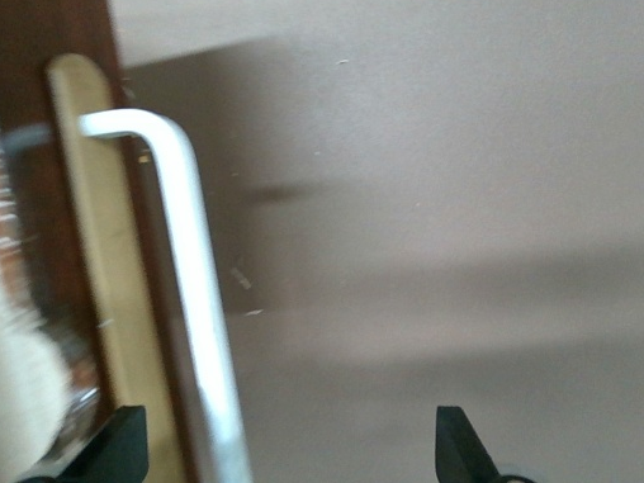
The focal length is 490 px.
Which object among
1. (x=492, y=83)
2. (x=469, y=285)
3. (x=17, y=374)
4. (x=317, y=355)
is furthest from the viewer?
(x=317, y=355)

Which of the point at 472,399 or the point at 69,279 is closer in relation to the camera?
the point at 69,279

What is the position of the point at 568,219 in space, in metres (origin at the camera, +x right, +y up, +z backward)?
(0.143, 0.013, -0.284)

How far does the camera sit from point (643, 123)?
26.9 cm

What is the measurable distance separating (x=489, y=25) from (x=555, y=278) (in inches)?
5.95

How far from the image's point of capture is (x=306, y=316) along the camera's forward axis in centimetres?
31.8

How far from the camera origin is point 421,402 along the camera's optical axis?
316mm

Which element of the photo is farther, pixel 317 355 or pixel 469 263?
pixel 317 355

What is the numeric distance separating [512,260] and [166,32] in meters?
0.254

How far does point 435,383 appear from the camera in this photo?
0.312 meters

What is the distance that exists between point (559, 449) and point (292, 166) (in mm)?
242

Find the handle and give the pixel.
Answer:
(199, 317)

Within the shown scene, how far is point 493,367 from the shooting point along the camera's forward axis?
30.4 centimetres

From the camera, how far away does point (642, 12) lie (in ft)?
0.854

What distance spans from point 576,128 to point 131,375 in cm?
26.0

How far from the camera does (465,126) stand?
0.284 metres

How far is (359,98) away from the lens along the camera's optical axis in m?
0.291

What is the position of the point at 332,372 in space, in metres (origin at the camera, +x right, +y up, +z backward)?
(0.007, -0.085, -0.322)
